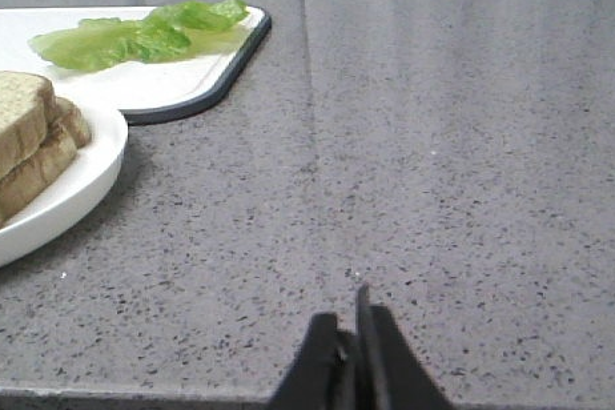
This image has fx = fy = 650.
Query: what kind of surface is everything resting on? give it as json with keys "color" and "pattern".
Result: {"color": "grey", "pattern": "speckled"}
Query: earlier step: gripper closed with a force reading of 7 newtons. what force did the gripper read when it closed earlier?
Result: it read 7 newtons.
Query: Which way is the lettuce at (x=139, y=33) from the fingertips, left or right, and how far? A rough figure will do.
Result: 150mm to the left
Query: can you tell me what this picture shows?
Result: a mostly empty speckled counter with sliced bread on a white plate and some green lettuce on a board at the upper left, plus dark gripper tips at the bottom.
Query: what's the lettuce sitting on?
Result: the lettuce is on a white cutting board with a dark edge.
